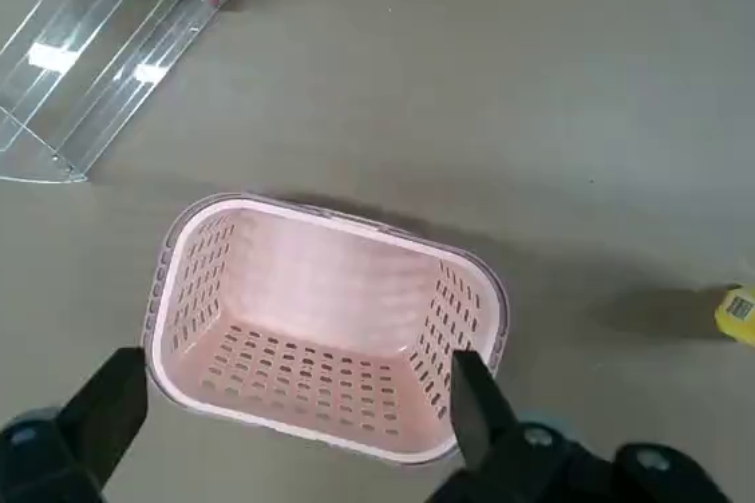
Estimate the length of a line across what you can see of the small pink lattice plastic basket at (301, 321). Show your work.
Physical size ≈ 19.2 cm
Edges: (297, 435), (353, 217)
Size in the image = √((353 - 297)² + (435 - 217)²) = 225 px
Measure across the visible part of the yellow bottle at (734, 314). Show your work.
Physical size ≈ 5.6 cm
Edges: (734, 289), (734, 337)
Size in the image = 337 - 289 = 48 px
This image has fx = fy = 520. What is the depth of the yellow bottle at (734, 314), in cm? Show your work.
Distance = focal length · physical size / size in the image = 520 · 5.6 / 48 = 60.7 cm
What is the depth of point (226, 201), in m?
0.430
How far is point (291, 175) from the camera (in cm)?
60.3
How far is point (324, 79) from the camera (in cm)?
59.1
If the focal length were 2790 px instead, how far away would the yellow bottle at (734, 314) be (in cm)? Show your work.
Distance = focal length · physical size / size in the image = 2790 · 5.6 / 48 = 325.5 cm
